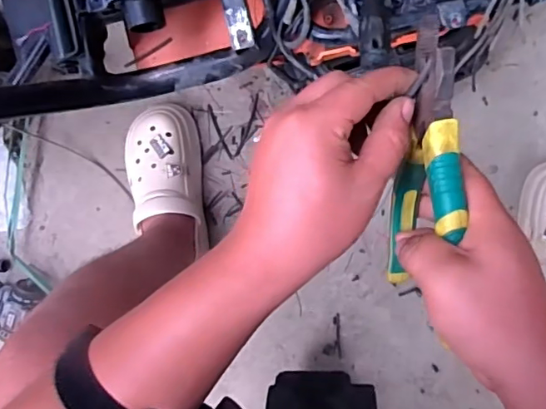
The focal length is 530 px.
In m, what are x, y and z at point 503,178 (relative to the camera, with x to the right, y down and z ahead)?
(0.353, -0.041, 0.794)

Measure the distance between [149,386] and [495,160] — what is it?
67.1 cm

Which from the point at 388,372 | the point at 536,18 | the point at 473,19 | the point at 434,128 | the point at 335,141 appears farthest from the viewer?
the point at 388,372

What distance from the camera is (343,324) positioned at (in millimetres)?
867

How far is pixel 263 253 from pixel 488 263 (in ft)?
0.390

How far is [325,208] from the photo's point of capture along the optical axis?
27.6 centimetres

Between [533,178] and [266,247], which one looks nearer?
[266,247]

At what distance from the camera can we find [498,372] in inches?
10.53

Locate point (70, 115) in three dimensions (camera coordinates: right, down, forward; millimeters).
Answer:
(-334, -147, 878)

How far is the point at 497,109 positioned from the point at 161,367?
26.75 inches

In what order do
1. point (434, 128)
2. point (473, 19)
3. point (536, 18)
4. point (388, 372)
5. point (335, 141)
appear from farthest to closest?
point (388, 372) → point (536, 18) → point (473, 19) → point (434, 128) → point (335, 141)

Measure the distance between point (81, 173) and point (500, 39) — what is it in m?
0.699

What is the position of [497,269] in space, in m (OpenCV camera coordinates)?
(0.117, 0.034, 0.271)

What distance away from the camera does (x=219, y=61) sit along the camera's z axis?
0.553 m

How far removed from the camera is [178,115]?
81.4 centimetres

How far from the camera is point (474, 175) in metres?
0.311

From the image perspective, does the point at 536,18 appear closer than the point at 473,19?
No

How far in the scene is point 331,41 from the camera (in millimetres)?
536

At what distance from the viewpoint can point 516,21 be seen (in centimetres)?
75.0

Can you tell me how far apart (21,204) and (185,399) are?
2.363ft

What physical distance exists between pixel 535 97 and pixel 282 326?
53.2 cm

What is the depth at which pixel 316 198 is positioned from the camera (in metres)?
0.274

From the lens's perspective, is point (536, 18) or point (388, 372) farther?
point (388, 372)
